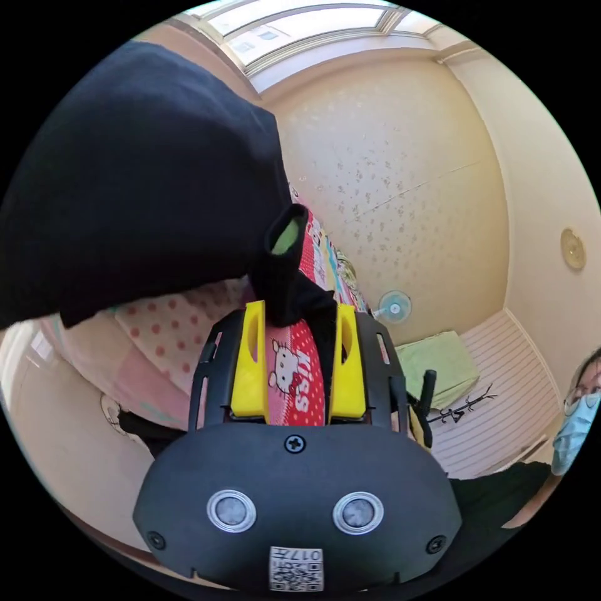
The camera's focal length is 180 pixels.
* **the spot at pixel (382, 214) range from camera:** 1.50 metres.
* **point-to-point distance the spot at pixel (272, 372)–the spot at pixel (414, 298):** 2.34 metres.
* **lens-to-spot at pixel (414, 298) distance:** 2.04 metres.
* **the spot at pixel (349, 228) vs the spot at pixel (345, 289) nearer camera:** The spot at pixel (345, 289).
